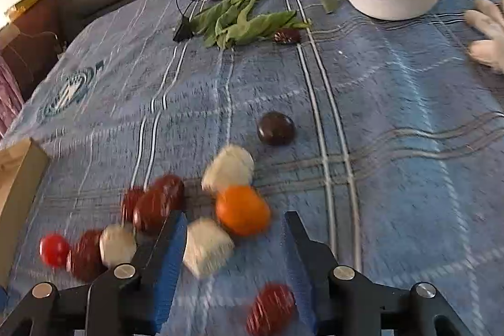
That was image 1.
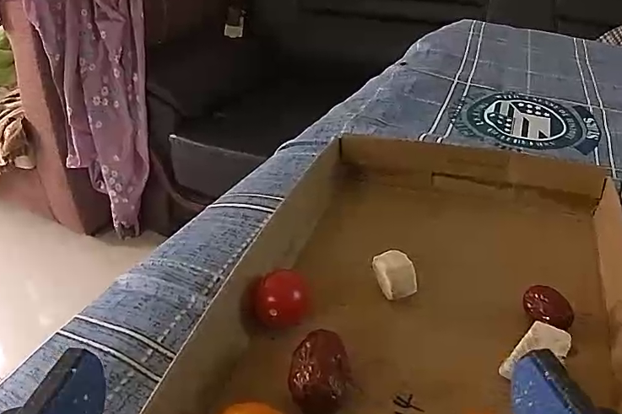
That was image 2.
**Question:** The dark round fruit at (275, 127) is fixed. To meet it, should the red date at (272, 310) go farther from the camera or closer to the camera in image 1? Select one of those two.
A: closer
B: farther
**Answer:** B

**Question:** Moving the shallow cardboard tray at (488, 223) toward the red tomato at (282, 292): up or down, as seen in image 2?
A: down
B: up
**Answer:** A

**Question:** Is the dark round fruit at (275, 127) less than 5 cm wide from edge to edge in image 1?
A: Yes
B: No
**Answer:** A

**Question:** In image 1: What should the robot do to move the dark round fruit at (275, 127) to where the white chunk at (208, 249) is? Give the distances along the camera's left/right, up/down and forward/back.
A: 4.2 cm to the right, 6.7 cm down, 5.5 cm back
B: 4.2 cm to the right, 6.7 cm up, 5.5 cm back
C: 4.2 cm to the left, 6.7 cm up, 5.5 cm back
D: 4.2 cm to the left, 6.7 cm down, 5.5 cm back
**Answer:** D

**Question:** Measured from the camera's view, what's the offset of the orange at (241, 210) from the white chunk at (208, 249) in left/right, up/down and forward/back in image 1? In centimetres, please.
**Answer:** 1.7 cm to the right, 1.9 cm up, 1.0 cm forward

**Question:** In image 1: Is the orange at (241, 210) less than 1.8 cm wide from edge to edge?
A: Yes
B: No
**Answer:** B

